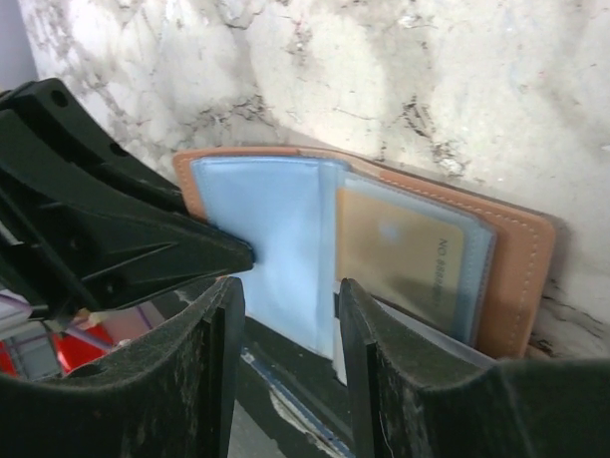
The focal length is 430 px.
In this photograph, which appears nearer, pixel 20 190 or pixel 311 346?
pixel 20 190

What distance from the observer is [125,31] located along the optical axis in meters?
0.302

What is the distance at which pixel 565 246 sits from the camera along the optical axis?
0.114m

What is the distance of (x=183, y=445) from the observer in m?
0.088

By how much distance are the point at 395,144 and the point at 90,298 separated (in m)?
0.159

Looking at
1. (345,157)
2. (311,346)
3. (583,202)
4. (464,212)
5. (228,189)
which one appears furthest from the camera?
(311,346)

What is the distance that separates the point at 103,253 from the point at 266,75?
0.113m

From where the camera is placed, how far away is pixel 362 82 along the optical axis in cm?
15.0

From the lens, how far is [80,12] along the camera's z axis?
1.202ft

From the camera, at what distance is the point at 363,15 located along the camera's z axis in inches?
5.59

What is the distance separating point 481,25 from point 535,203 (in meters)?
0.049

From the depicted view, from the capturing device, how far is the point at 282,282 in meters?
0.208

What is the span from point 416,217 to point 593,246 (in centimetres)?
5.0

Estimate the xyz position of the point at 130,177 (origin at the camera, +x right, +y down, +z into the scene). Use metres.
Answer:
(-0.081, -0.024, 0.201)

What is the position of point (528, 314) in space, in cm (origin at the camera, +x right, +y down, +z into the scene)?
(6.4, 2.5, 12.3)

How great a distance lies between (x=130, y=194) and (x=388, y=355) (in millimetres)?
160

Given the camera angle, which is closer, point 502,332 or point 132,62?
point 502,332

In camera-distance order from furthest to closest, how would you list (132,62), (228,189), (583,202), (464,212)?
(132,62)
(228,189)
(464,212)
(583,202)

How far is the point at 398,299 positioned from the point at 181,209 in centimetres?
11.0

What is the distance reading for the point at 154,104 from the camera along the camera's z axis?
0.300m

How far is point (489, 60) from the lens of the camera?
115 millimetres

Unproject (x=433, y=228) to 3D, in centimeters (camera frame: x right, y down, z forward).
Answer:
(4.0, 0.0, 13.6)

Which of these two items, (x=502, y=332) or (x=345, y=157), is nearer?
(x=502, y=332)
